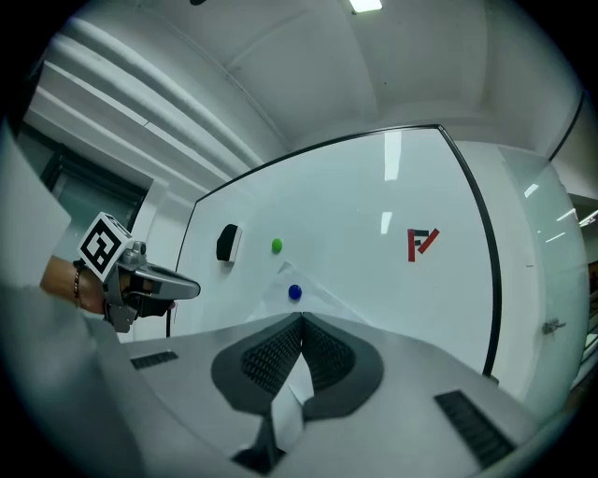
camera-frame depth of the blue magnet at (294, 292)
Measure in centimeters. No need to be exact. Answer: Approximately 27 cm
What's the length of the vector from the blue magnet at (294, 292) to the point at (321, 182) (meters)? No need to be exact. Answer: Approximately 0.26 m
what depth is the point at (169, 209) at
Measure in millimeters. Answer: Approximately 749 mm
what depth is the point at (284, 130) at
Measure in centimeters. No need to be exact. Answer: Approximately 174 cm
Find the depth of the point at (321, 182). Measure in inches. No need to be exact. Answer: Approximately 13 in
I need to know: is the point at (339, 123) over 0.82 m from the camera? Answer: Yep
